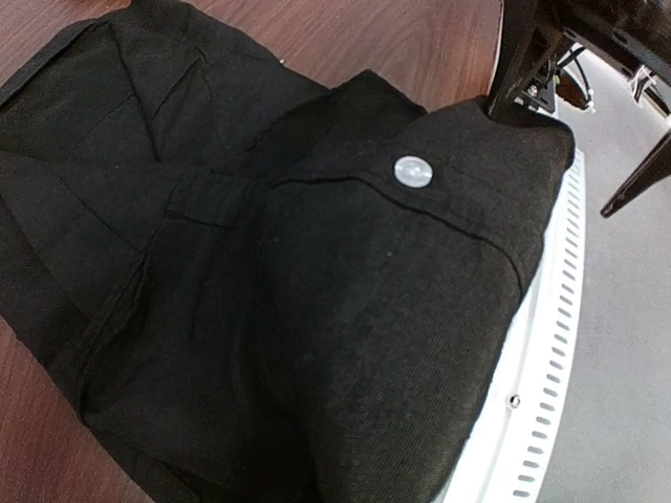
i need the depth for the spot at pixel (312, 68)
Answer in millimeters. 264mm
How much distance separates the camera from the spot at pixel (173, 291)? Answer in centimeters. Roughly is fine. 17cm
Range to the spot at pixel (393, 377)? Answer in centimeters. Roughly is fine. 9cm
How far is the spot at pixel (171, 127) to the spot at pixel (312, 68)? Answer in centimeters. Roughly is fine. 13cm
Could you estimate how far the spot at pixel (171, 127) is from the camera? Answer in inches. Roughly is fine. 8in
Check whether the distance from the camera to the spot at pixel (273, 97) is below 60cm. Yes
